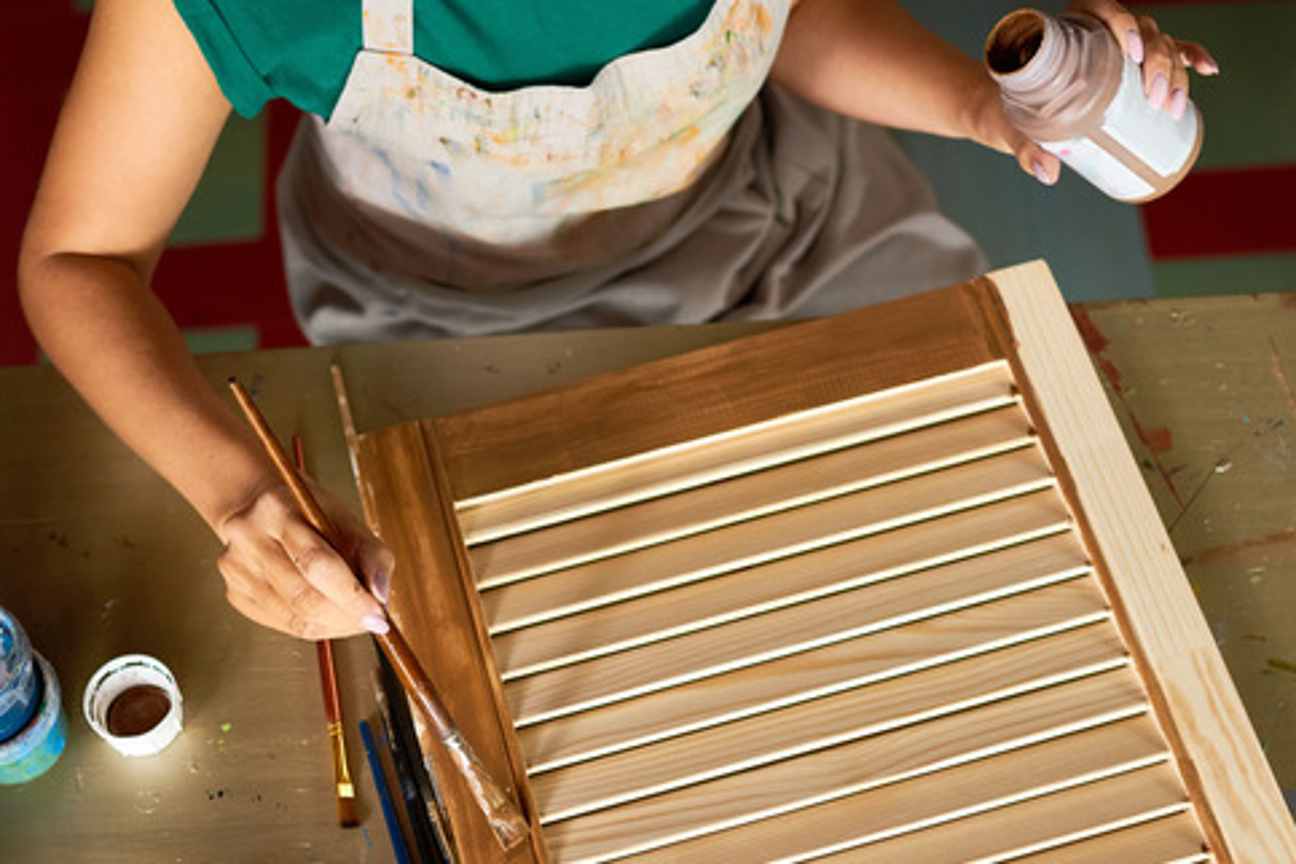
nearer of the bottle of wood stain at x=1090, y=103 and the spot at pixel x=417, y=245: the bottle of wood stain at x=1090, y=103
Distance (the spot at pixel x=1257, y=516, the bottle of wood stain at x=1090, y=103): 213mm
the paintbrush at x=398, y=653 / the spot at pixel x=991, y=704 distance: 236mm
distance camera to the paintbrush at x=398, y=653: 740mm
